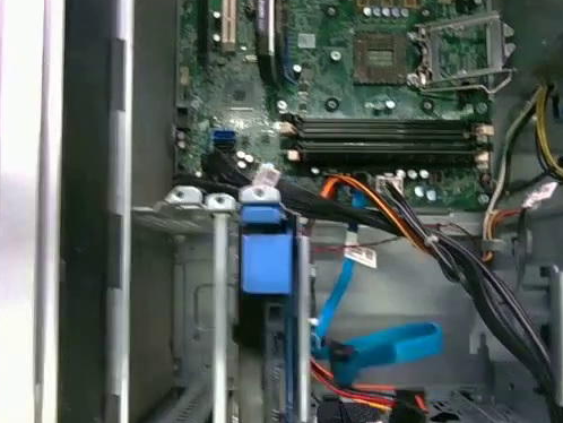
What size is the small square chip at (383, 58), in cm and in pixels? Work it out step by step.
Actual size ≈ 4.1 cm
Edges: (354, 58), (406, 58)
Size in the image = 406 − 354 = 52 px
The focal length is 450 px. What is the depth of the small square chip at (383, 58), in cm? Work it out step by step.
Distance from the camera = focal length × actual size ÷ size in the image = 450 × 4.1 ÷ 52 = 35.5 cm
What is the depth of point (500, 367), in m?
0.34
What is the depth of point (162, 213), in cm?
21.3
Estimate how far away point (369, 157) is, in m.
0.33
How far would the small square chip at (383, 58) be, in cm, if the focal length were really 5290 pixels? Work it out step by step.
Distance from the camera = focal length × actual size ÷ size in the image = 5290 × 4.1 ÷ 52 = 417.1 cm
